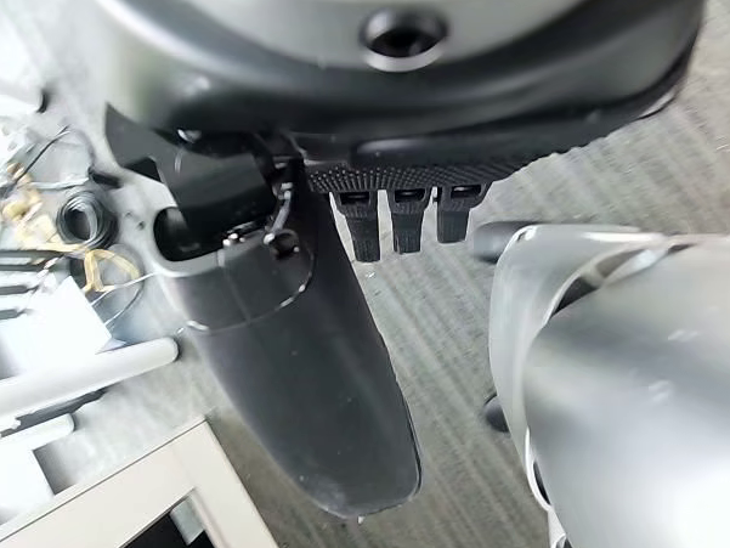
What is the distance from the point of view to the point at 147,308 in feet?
2.575

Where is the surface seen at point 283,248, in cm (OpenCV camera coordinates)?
(-1.4, -0.4, 6.3)

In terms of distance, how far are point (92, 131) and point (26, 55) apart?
0.289 meters

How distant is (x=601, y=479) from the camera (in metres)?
0.123

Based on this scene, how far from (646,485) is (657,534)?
13 mm

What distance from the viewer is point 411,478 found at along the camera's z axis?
10.3cm

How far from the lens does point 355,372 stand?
3.03 inches

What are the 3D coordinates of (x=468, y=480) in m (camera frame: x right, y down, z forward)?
(0.169, 0.340, 0.602)

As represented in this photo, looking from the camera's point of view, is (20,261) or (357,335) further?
(20,261)

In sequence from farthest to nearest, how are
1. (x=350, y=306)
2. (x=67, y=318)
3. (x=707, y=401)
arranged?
1. (x=67, y=318)
2. (x=707, y=401)
3. (x=350, y=306)

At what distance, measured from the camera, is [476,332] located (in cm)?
59.3

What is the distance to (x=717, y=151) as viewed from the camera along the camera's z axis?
0.514 metres

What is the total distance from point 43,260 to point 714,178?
123.4 cm

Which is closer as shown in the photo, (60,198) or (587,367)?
(587,367)

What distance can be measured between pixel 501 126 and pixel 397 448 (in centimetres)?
7.7

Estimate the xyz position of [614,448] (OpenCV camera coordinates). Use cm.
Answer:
(8.3, 5.8, 12.3)

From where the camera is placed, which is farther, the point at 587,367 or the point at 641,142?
the point at 641,142

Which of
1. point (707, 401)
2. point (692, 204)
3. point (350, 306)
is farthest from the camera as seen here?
point (692, 204)

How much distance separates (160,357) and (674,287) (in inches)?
31.26

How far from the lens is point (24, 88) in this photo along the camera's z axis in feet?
2.745

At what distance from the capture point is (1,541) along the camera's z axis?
41.6cm

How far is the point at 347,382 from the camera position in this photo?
0.076m

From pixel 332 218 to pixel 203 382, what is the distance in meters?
0.786
